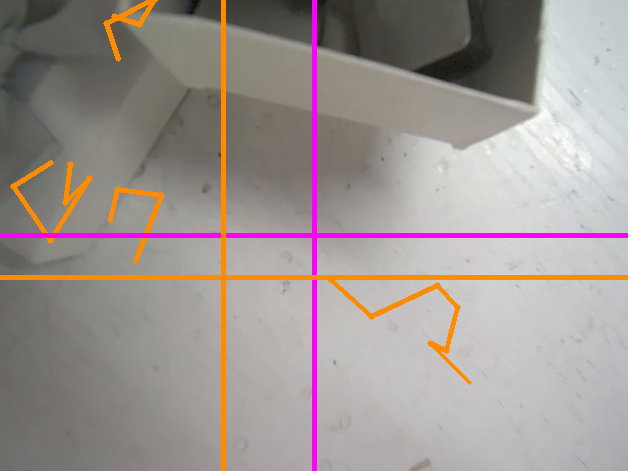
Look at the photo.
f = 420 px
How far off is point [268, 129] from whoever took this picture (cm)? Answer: 12.9 centimetres
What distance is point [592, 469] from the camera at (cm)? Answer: 13.3 centimetres
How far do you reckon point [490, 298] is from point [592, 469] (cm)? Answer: 6.4 centimetres
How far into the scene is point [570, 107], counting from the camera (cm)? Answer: 12.7 centimetres
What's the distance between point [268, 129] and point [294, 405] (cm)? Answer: 7.9 centimetres
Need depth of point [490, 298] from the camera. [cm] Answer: 13.0 centimetres
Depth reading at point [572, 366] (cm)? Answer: 13.1 centimetres
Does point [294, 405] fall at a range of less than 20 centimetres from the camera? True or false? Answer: true
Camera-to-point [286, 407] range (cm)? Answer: 13.3 centimetres
